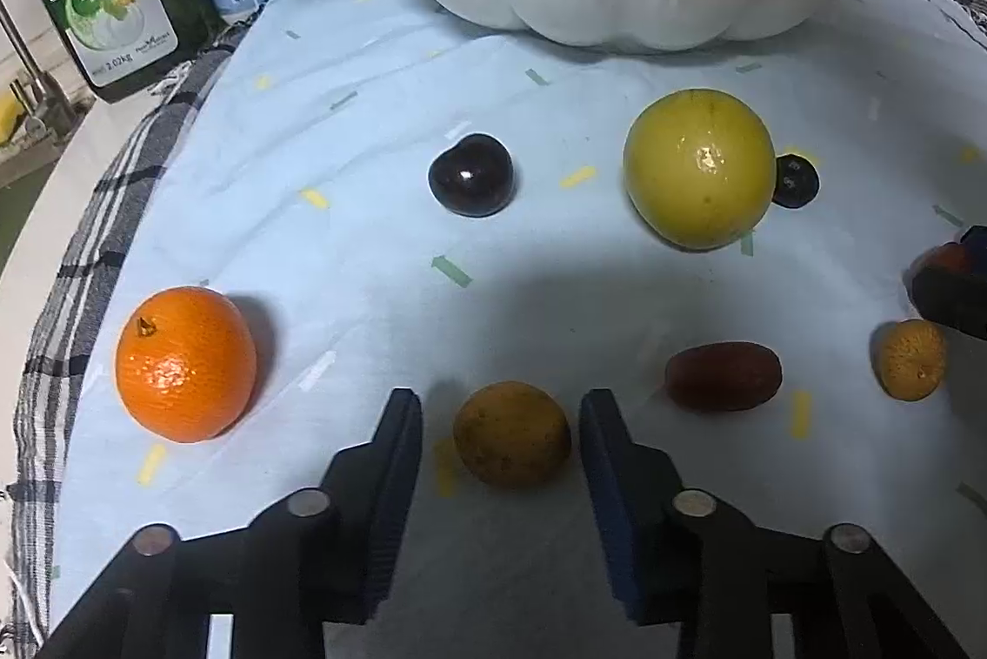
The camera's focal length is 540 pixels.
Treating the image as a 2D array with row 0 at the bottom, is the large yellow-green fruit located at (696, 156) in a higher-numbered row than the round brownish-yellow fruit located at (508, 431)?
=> yes
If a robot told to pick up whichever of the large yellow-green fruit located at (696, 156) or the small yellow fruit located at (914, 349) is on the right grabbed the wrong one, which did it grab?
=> the large yellow-green fruit
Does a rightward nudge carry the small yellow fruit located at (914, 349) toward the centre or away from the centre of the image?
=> away from the centre
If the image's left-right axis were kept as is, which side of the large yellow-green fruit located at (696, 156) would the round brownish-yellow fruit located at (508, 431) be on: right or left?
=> left
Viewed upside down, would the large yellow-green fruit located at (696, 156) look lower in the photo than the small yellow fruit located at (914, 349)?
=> yes
